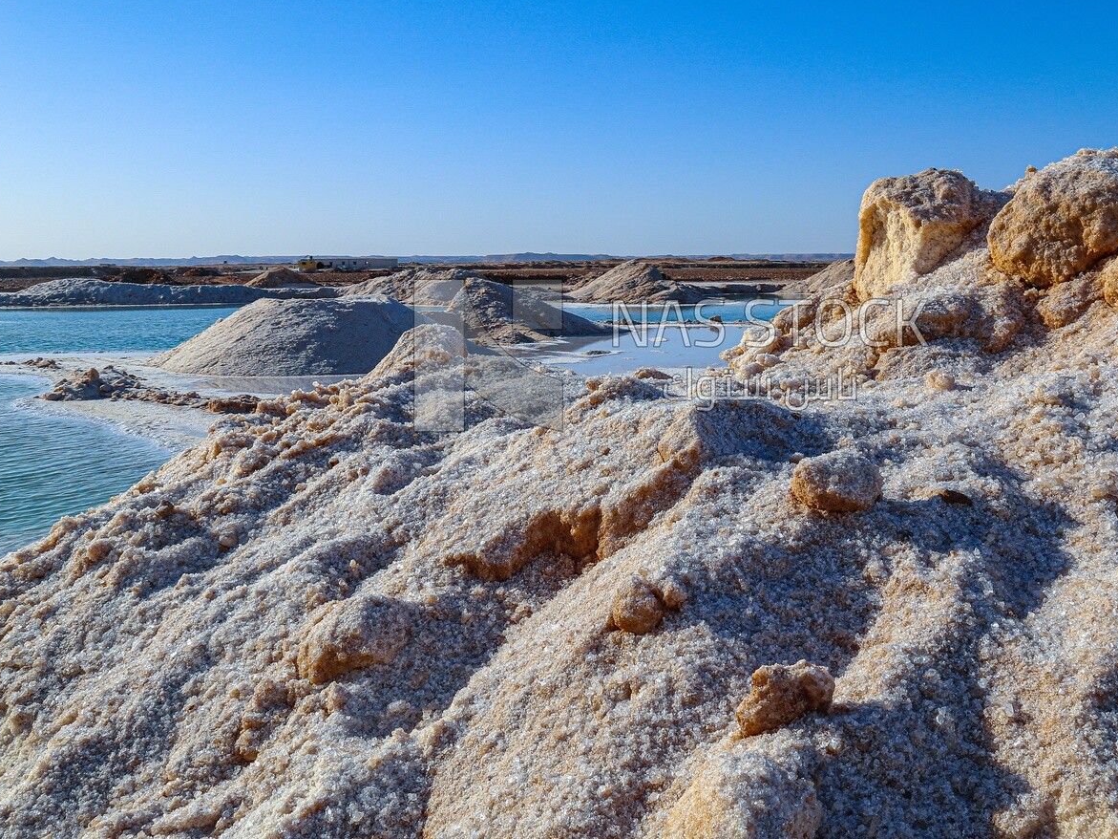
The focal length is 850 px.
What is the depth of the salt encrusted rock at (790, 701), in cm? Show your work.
Endpoints: (735, 713), (834, 683)
True size ~ 23.6 cm
Size in pixels = sqrt((834 - 735)**2 + (713 - 683)**2) = 103 px
Distance from the camera = focal length * true size / size in pixels = 850 * 23.6 / 103 = 194.8 cm
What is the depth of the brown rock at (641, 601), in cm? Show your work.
Endpoints: (653, 588), (618, 628)
True size ~ 14.4 cm
Size in pixels = sqrt((653 - 618)**2 + (628 - 588)**2) = 53 px
Distance from the camera = focal length * true size / size in pixels = 850 * 14.4 / 53 = 230.9 cm
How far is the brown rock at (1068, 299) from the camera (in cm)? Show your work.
Endpoints: (1037, 314), (1100, 284)
True size ~ 31.3 cm
Size in pixels = sqrt((1100 - 1037)**2 + (314 - 284)**2) = 70 px
Distance from the camera = focal length * true size / size in pixels = 850 * 31.3 / 70 = 380.1 cm
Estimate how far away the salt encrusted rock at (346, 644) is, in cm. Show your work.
Endpoints: (296, 659), (410, 621)
True size ~ 34.7 cm
Size in pixels = sqrt((410 - 296)**2 + (659 - 621)**2) = 120 px
Distance from the camera = focal length * true size / size in pixels = 850 * 34.7 / 120 = 245.8 cm
